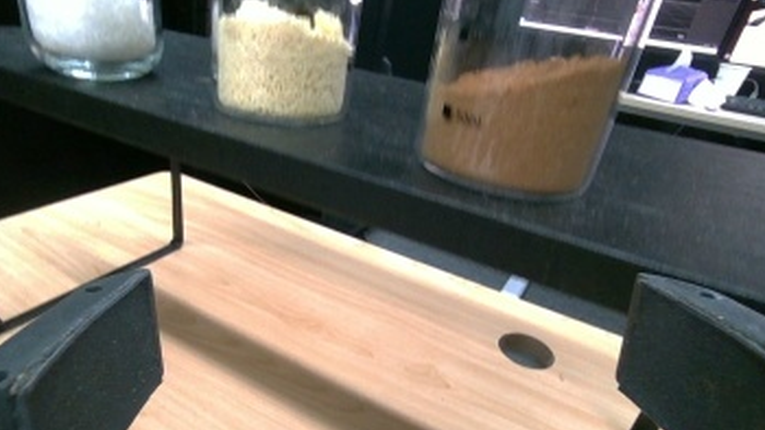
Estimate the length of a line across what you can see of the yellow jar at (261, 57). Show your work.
Physical span ≈ 5.3 cm
Endpoints: (213, 57), (350, 57)
Apparent span = 350 − 213 = 137 px
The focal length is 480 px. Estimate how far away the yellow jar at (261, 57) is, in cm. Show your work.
Depth = focal length × physical span / apparent span = 480 × 5.3 / 137 = 18.6 cm
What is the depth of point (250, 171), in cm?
16.7
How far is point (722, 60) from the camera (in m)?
1.387
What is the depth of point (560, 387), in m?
0.392
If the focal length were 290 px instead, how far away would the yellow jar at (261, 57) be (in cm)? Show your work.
Depth = focal length × physical span / apparent span = 290 × 5.3 / 137 = 11.2 cm
